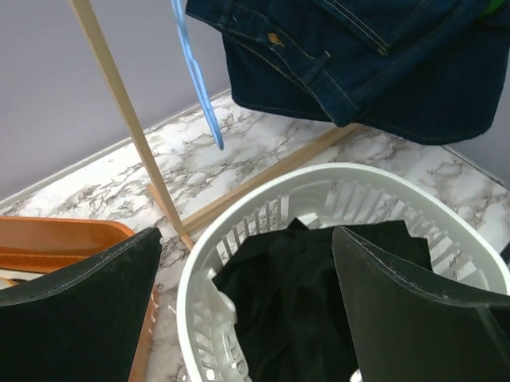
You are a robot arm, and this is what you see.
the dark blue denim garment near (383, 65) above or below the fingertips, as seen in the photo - above
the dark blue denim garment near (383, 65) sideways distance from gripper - 0.173 meters to the right
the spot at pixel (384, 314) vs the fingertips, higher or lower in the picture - lower
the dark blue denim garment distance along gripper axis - 0.310 meters
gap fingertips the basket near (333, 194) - 0.412 meters
